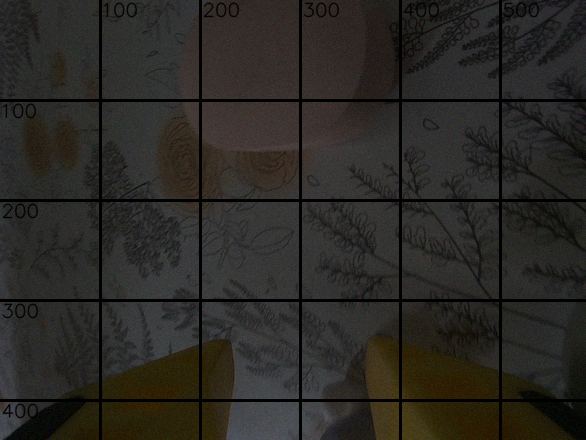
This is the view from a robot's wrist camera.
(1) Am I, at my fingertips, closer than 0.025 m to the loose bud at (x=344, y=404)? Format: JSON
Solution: {"estimate": false}
